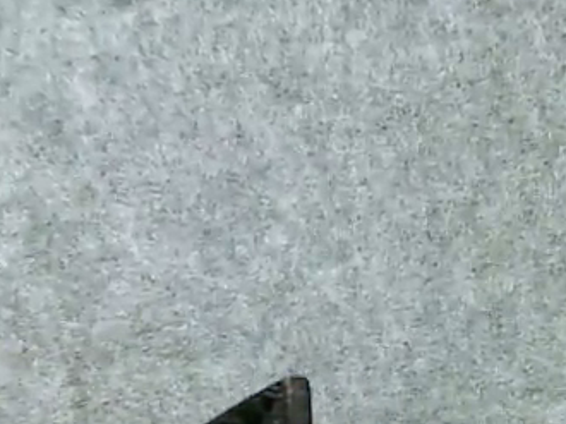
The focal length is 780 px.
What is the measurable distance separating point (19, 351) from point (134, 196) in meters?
0.05

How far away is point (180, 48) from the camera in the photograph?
0.606ft

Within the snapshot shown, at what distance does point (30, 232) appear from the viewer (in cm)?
18.7

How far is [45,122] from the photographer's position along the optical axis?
7.36 inches

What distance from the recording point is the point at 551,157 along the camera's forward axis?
17.9 cm

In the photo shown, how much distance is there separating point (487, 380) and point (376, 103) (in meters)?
0.07

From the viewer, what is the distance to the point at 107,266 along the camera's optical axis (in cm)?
18.6

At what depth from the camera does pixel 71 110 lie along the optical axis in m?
0.19

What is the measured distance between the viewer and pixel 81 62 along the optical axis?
0.19 meters

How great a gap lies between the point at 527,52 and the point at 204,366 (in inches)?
4.12

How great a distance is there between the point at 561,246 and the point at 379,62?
0.06 metres

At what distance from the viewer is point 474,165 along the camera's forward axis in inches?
7.08

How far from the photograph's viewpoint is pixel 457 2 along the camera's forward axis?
0.592ft

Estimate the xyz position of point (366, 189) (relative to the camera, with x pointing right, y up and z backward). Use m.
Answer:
(0.019, 0.005, -0.181)

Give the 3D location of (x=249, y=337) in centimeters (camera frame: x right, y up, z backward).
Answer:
(-0.8, -3.0, -18.3)

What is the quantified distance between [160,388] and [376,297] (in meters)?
0.06

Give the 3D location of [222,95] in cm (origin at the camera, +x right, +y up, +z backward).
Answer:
(-1.4, 2.7, -18.4)

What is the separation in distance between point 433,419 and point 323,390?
27 millimetres
